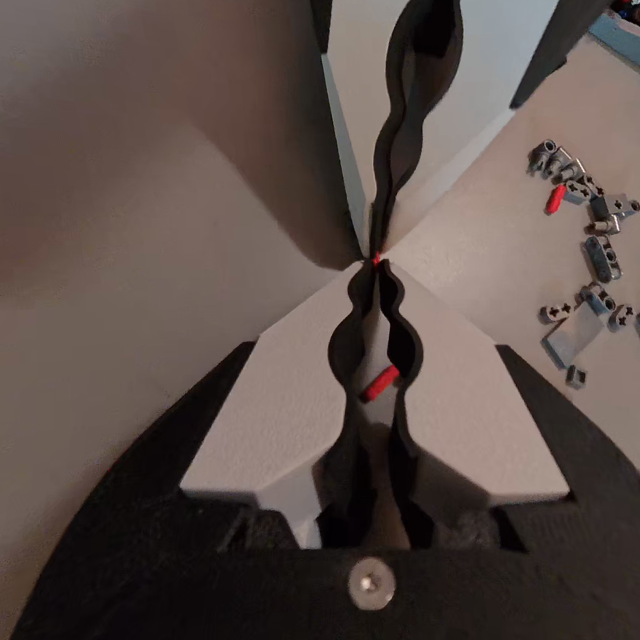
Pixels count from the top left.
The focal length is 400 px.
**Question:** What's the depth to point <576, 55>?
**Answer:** 7.9 inches

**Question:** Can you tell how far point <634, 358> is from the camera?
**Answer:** 6.8 inches

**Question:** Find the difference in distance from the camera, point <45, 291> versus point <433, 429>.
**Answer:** 2.4 inches

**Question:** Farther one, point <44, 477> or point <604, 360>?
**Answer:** point <604, 360>

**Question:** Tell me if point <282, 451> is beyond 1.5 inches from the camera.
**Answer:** yes

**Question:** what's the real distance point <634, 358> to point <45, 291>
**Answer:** 9.2 inches

